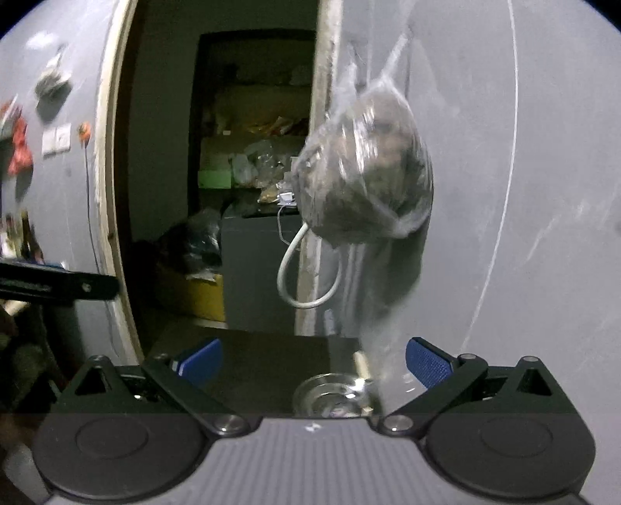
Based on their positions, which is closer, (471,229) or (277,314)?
(471,229)

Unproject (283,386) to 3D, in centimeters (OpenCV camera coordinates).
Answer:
(-5.9, 21.3, 49.7)

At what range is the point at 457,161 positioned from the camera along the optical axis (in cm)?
27.5

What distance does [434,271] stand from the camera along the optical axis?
332 millimetres

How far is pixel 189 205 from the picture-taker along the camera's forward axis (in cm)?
194.4

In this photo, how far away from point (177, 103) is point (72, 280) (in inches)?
78.56

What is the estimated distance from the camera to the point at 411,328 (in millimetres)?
394

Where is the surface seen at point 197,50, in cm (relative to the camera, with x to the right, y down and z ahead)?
(-85.7, -159.3, 149.6)

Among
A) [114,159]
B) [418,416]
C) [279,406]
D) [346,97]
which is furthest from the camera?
[114,159]

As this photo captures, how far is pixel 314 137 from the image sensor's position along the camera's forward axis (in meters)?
0.45

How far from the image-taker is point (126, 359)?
0.99 meters

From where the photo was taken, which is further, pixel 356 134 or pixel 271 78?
pixel 271 78

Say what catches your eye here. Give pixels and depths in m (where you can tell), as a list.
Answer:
- grey wall [523, 194]: 0.176 m
- light switch [60, 140]
- small glass dish [330, 396]
- hanging bag [369, 171]: 0.329 m

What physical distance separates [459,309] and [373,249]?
0.34 meters

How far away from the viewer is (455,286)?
0.28 meters

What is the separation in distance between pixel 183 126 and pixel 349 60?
1.52 meters

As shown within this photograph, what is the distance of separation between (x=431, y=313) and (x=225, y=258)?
1067 mm

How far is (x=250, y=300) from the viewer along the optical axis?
132.6 centimetres
